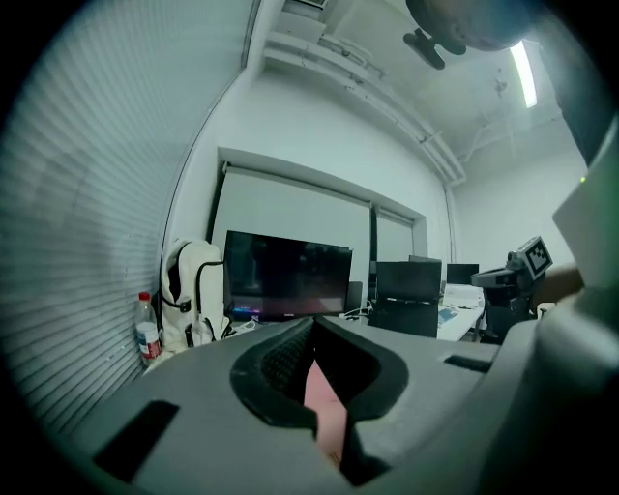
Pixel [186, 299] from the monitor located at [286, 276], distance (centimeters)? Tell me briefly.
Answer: They're about 40.5 cm apart.
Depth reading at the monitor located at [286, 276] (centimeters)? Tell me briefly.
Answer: The depth is 65.2 cm.
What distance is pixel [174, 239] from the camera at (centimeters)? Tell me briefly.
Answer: 47.0 cm or so.
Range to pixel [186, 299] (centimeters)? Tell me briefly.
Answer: Roughly 34.7 cm.
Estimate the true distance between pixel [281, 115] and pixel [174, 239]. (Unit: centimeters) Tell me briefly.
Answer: roughly 116.8 cm
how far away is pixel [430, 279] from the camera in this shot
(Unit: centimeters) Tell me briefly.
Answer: That's 63.5 cm.
